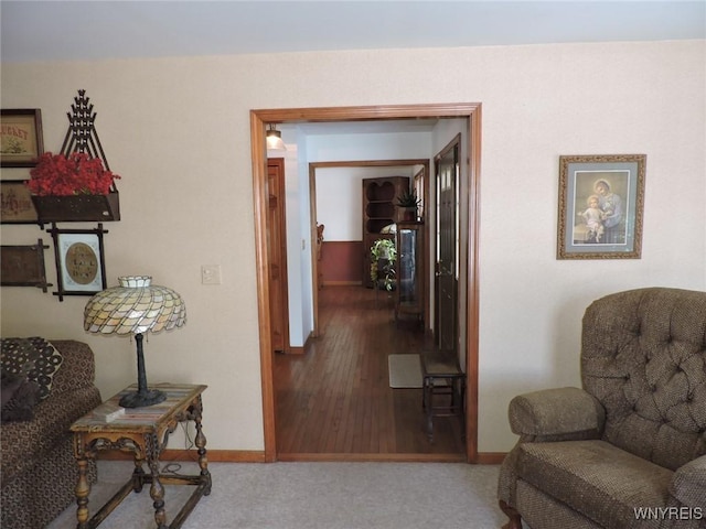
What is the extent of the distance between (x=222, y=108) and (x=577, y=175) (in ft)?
6.57

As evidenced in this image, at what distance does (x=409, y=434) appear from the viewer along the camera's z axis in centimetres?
310

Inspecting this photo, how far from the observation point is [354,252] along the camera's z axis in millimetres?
9344

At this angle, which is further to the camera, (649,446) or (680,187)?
(680,187)

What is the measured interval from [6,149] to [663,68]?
12.2 feet

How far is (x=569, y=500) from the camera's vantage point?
175 cm

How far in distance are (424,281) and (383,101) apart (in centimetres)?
352

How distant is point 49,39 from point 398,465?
116 inches

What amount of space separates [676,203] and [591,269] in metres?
0.56

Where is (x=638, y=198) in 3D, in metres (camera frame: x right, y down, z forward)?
(1.54, -0.36, 2.49)

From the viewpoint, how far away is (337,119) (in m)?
2.61

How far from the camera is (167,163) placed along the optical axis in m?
2.66

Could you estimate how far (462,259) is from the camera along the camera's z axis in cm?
338

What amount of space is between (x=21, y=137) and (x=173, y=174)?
919 millimetres

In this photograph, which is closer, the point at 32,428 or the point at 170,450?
the point at 32,428

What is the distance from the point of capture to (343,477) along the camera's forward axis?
262 centimetres

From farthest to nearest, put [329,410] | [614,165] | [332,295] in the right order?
[332,295] → [329,410] → [614,165]

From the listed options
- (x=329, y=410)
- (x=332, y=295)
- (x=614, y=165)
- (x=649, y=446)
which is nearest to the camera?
(x=649, y=446)

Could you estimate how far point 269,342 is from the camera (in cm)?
277

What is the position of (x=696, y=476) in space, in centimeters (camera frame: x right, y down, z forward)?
(111, 68, 148)

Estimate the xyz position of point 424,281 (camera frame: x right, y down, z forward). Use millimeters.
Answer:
(896, 215, 5797)

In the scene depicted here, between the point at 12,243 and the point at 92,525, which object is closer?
the point at 92,525

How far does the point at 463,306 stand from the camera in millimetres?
3203
